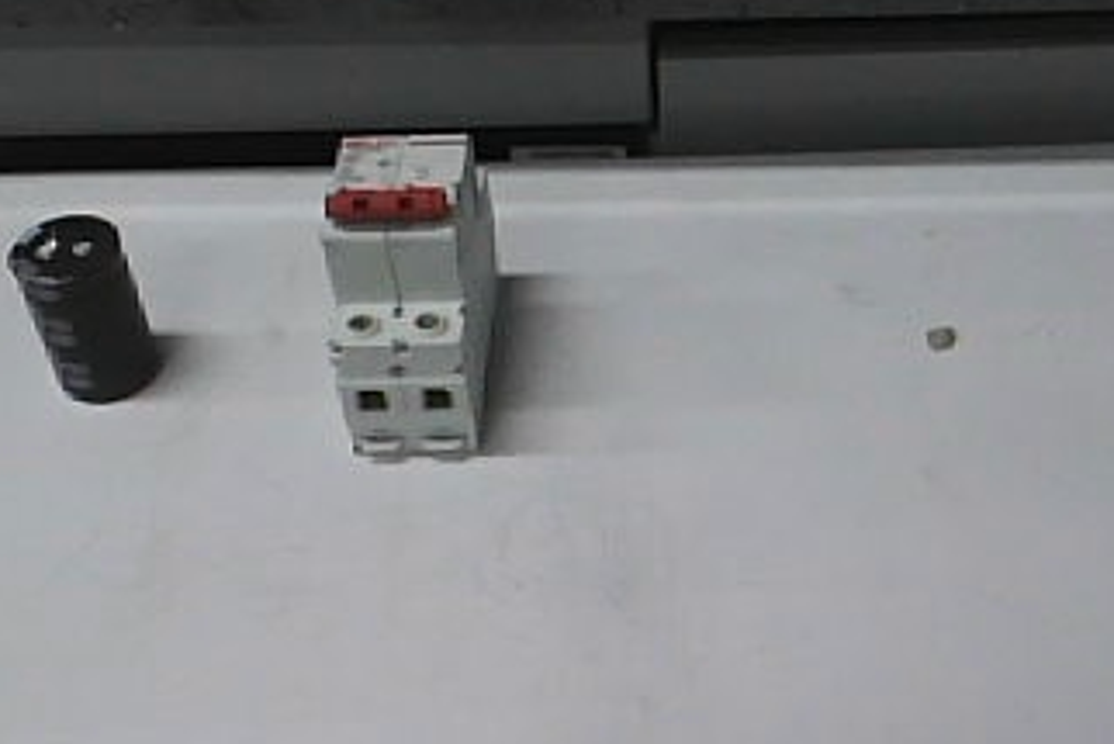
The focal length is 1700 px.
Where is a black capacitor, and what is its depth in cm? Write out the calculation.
Pixel: (70, 271)
Edges: (51, 223), (126, 394)
Size in pixels = √((126 − 51)² + (394 − 223)²) = 187 px
Actual size ≈ 5.1 cm
Depth = focal length × actual size / size in pixels = 1700 × 5.1 / 187 = 46.4 cm
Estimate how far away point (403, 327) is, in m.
0.44
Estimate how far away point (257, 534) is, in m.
0.45
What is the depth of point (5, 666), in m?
0.43
